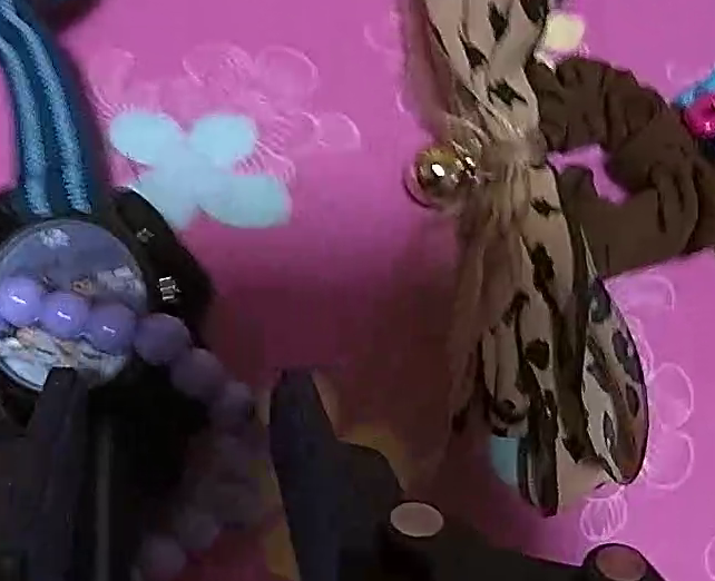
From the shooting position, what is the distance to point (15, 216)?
0.423 feet

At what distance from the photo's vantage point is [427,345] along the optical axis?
148 mm

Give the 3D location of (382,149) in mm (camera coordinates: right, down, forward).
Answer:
(7, -33, 161)

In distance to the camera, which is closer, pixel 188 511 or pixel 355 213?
pixel 188 511

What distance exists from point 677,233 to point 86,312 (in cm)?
12.5

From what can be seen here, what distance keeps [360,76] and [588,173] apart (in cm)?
6.2

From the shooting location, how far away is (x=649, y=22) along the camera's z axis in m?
0.190

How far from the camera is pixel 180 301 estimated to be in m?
0.134

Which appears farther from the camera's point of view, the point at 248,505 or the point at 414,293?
the point at 414,293

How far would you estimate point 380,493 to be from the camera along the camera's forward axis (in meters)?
0.091

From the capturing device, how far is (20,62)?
13.8 cm

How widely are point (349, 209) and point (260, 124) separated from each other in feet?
0.098

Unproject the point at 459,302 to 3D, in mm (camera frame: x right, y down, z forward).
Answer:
(22, 3, 145)

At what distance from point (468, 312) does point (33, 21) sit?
118 mm

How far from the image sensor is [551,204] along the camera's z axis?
138mm

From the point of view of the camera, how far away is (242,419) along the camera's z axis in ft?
0.428

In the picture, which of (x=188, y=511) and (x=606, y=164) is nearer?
(x=188, y=511)
